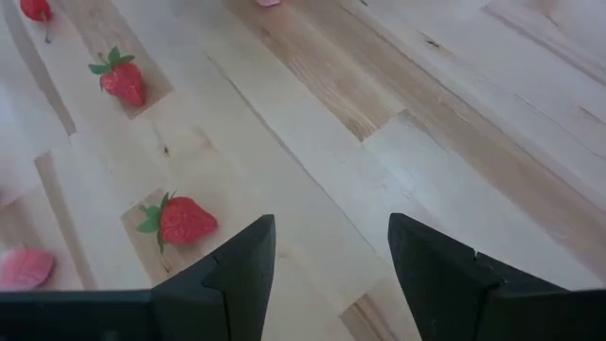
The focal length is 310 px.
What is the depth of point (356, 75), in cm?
24.9
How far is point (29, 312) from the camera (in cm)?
3.5
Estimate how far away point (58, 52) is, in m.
0.31
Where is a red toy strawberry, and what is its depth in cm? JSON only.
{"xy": [120, 80], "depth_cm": 25.2}
